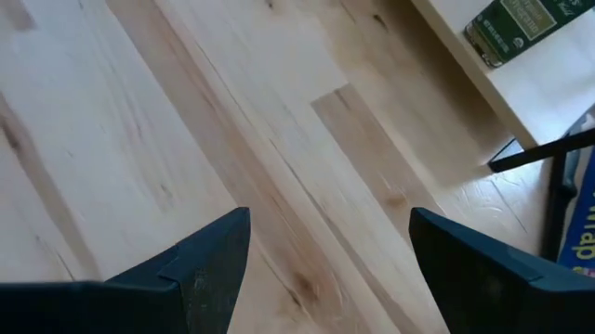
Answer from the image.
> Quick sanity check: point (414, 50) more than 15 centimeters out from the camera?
Yes
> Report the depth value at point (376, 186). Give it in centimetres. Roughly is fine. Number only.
23
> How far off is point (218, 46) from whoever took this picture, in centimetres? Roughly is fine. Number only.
22
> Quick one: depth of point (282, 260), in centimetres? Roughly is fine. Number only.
19
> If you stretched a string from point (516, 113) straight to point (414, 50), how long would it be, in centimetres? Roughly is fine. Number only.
10
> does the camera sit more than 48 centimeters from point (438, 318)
No
